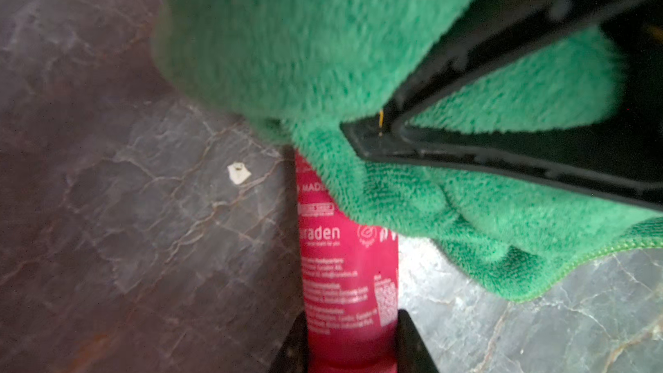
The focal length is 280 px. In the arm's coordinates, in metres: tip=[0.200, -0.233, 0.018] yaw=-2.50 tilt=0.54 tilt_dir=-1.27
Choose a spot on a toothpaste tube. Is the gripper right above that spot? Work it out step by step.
Toothpaste tube: at (347, 274)
Where the gripper would land: (353, 325)
Gap right in the picture ≈ -0.005 m
Gap up in the picture ≈ 0.023 m
Picture right, in the arm's axes = (cos(yaw), sin(yaw)) = (cos(-2.50), sin(-2.50)) = (-0.801, -0.598)
Picture up, in the arm's axes = (-sin(yaw), cos(yaw)) = (0.598, -0.801)
Move = gap right × picture right + gap up × picture up = -0.005 × (-0.801, -0.598) + 0.023 × (0.598, -0.801) = (0.018, -0.015) m
Target = tip + move = (0.200, -0.233) + (0.018, -0.015) = (0.218, -0.248) m
Length of the move = √(0.018² + (-0.015)²) = 0.023 m
Lined up (within 0.02 m)? 0.023 ≥ 0.02, so no
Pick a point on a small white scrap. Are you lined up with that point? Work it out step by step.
Small white scrap: at (239, 174)
Where the gripper would land: (353, 325)
Gap right in the picture ≈ -0.039 m
Gap up in the picture ≈ 0.049 m
Picture right, in the arm's axes = (cos(yaw), sin(yaw)) = (cos(-2.50), sin(-2.50)) = (-0.801, -0.598)
Picture up, in the arm's axes = (-sin(yaw), cos(yaw)) = (0.598, -0.801)
Move = gap right × picture right + gap up × picture up = -0.039 × (-0.801, -0.598) + 0.049 × (0.598, -0.801) = (0.061, -0.016) m
Target = tip + move = (0.200, -0.233) + (0.061, -0.016) = (0.261, -0.249) m
Length of the move = √(0.061² + (-0.016)²) = 0.063 m
Lined up (within 0.02 m)? 0.063 ≥ 0.02, so no
